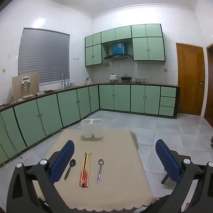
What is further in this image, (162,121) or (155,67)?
(155,67)

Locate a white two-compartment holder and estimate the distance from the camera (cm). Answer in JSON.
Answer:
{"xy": [92, 128], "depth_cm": 67.5}

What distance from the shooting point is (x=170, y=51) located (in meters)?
2.045

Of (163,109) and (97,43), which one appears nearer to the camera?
(163,109)

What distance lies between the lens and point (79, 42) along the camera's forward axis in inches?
102.86

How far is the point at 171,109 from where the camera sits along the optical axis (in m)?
2.004

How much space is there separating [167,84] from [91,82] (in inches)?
93.89

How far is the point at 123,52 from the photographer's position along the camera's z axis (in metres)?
2.467

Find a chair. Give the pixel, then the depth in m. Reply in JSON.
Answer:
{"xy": [170, 173], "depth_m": 0.071}

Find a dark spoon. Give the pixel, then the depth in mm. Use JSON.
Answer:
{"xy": [70, 169], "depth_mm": 425}

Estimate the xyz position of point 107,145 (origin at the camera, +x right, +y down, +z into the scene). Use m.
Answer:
(0.001, 0.254, 0.616)

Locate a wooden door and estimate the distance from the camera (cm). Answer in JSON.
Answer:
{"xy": [190, 78], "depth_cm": 196.1}

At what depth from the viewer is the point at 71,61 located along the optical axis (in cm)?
250.8

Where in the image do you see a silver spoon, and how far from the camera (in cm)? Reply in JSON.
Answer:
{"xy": [99, 170], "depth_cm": 41.9}

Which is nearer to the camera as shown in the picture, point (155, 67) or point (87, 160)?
point (87, 160)

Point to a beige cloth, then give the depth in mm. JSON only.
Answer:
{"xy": [115, 164], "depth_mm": 458}

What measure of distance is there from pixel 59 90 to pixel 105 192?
6.451 ft

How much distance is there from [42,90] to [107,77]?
203.5 cm

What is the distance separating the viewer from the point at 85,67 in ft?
9.936

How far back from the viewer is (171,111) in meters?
2.021

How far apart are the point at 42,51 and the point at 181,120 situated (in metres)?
3.612

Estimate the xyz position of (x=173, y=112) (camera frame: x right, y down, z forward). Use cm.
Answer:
(157.8, 12.5, 198.6)

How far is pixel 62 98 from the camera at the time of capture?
183.4 centimetres
